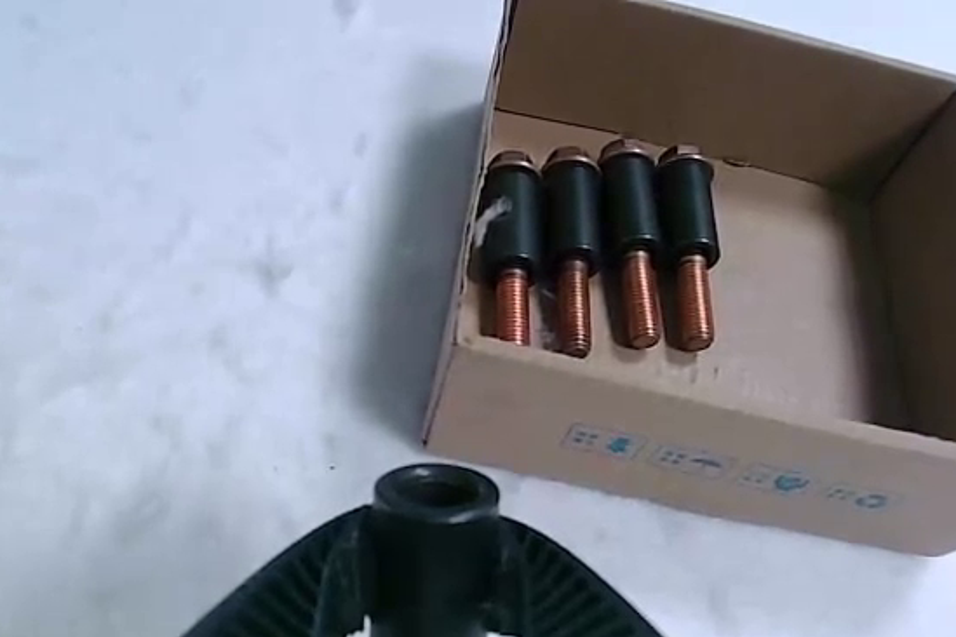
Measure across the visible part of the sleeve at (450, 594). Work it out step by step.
Real span ≈ 1.9 cm
Endpoints: (377, 593), (497, 595)
Apparent span = √((497 − 377)² + (595 − 593)²) = 120 px
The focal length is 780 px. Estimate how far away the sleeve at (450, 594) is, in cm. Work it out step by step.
Depth = focal length × real span / apparent span = 780 × 1.9 / 120 = 12.3 cm
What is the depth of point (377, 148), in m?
0.27
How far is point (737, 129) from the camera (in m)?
0.27
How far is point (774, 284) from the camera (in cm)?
26.2
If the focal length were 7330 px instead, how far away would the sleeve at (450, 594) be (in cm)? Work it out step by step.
Depth = focal length × real span / apparent span = 7330 × 1.9 / 120 = 116.1 cm
